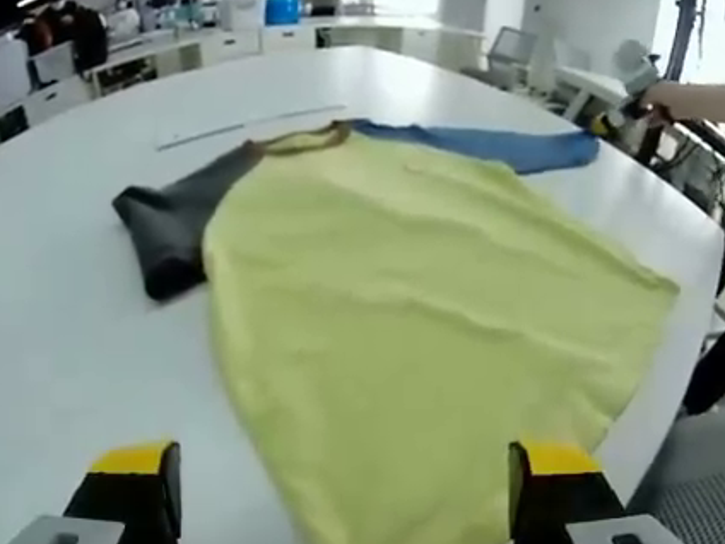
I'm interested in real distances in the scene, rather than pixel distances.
[request] What's the spatial distance between the point at (x=65, y=103) and the point at (x=448, y=271)?
[reply] My estimate is 2.464m.
[request] How much distance lies between the point at (x=486, y=373) and the point at (x=105, y=334), point to point?
[reply] I get 0.253m.
[request] delta depth the point at (x=64, y=266) vs the point at (x=486, y=373)?
[reply] Estimated 0.050m.
[request] Can you estimate how far the point at (x=488, y=137) is from the point at (x=573, y=52)?
[reply] My estimate is 2.460m.
[request] Camera-to-point at (x=448, y=271) range?
[reply] Maybe 0.262m.
[request] How much further from the lens than the point at (x=105, y=334) is the point at (x=488, y=137)?
[reply] Around 0.256m deeper.
